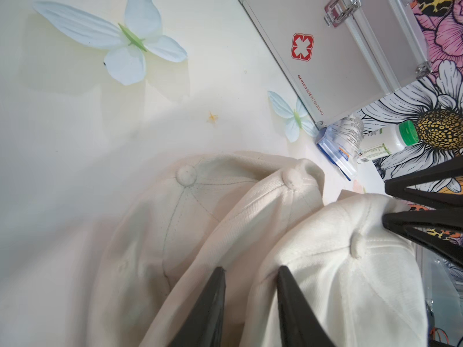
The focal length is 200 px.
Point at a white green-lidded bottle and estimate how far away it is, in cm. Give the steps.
Pixel: (385, 141)
Edges: (381, 128), (390, 154)
Apparent size = sqrt((390 - 381)^2 + (154 - 128)^2) = 28 px
Real size ≈ 4.8 cm
Depth = focal length * real size / apparent size = 200 * 4.8 / 28 = 34.3 cm
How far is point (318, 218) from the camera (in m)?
0.119
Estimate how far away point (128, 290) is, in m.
0.122
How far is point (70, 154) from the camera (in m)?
0.150
